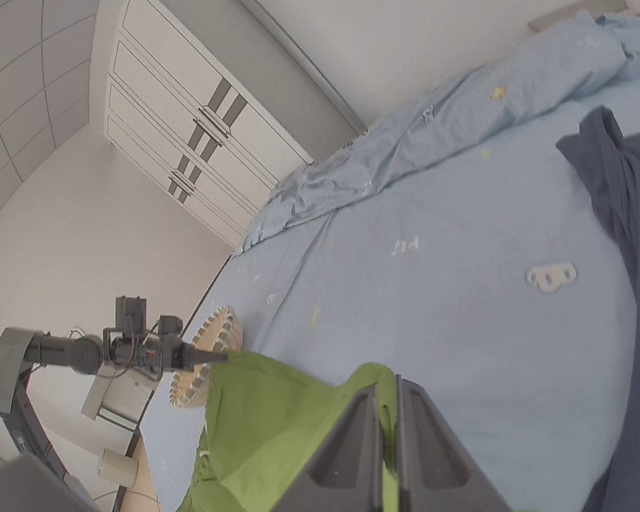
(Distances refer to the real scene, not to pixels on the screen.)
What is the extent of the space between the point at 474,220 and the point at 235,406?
0.446 meters

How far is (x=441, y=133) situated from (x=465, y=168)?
0.117 metres

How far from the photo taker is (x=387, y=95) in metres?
1.376

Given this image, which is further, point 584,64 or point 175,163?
point 175,163

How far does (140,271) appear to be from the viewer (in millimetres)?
2918

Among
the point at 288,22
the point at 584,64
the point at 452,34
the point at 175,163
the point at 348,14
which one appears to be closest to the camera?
the point at 584,64

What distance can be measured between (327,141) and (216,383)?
4.496ft

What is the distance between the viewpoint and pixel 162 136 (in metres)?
1.701

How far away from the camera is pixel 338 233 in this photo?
62.0 cm

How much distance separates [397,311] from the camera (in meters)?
0.331

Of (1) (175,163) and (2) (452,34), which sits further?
(1) (175,163)

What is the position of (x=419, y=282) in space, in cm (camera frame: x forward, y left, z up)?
(33.3, -13.2, -3.6)

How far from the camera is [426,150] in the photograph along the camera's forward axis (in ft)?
1.653

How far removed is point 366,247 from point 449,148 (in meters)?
0.266

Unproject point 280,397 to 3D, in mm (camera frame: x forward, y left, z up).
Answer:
(350, 62, -197)

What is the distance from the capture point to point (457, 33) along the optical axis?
928 mm

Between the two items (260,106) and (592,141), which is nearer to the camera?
(592,141)

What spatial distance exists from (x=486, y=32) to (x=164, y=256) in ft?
11.809

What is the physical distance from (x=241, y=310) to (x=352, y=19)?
1.502m

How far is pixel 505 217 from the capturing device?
0.282m

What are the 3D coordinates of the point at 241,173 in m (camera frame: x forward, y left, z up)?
(1.688, 0.523, 0.526)

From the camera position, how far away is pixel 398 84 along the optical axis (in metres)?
1.294

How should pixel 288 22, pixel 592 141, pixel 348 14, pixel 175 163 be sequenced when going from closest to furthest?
pixel 592 141
pixel 348 14
pixel 288 22
pixel 175 163
